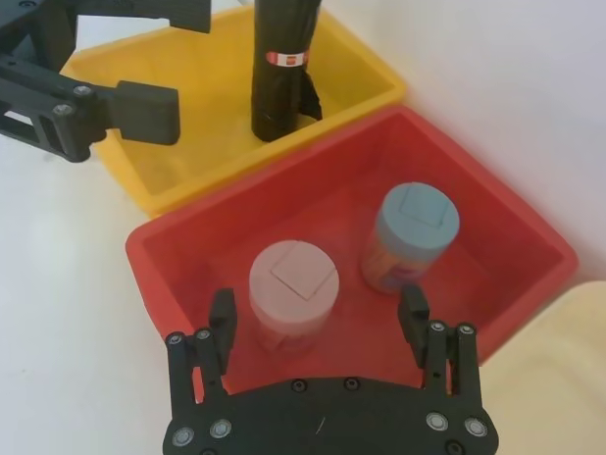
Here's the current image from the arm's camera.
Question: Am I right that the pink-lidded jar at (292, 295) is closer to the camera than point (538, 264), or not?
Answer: yep

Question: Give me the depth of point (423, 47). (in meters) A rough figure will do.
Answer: Estimated at 0.31 meters.

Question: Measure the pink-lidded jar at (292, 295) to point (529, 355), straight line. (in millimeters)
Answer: Roughly 192 millimeters in a straight line.

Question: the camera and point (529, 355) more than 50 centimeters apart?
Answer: nope

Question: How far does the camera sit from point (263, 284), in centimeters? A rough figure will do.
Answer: The camera is 21 centimeters from point (263, 284).

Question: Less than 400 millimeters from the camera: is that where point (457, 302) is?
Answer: yep

